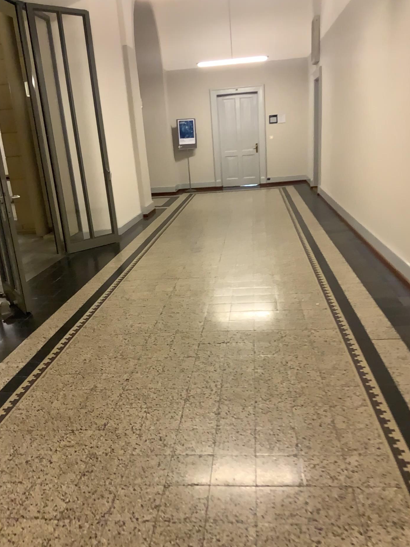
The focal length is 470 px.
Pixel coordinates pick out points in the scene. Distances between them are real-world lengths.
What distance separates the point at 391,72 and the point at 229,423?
12.3ft

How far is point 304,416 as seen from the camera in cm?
247

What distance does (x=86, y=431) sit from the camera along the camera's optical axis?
2.48 meters

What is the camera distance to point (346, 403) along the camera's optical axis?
8.35 feet

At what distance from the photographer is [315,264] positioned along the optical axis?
16.3 feet

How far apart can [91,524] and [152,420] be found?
2.32ft

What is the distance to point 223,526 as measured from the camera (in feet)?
6.03

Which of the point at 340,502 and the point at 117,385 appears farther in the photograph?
the point at 117,385

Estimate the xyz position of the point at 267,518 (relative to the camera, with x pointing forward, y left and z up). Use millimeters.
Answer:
(1853, -246, -962)

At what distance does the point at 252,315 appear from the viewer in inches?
152

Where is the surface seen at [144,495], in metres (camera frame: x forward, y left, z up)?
(2.02, 0.26, -0.95)

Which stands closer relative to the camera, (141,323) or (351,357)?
(351,357)

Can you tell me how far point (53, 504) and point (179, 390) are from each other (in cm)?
100

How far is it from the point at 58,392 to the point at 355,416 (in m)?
1.74

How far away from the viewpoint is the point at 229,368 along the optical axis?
3.04 m

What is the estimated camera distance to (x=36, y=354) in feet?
11.1

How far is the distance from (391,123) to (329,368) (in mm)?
2789

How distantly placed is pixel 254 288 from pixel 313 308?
71cm

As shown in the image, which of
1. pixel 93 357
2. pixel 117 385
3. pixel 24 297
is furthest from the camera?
pixel 24 297

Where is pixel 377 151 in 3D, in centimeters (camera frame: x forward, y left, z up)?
(495, -183, 129)

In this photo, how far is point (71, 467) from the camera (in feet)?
7.28

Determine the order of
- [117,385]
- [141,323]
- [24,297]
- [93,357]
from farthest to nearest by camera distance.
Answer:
[24,297], [141,323], [93,357], [117,385]
